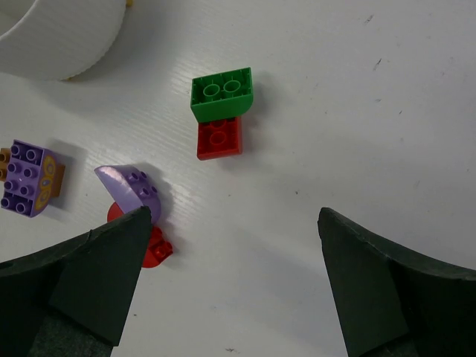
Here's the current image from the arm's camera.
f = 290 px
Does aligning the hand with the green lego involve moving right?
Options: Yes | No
No
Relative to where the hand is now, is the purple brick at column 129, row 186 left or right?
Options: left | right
left
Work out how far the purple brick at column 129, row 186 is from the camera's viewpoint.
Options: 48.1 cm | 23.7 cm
23.7 cm
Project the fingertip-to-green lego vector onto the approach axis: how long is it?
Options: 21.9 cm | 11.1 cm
11.1 cm
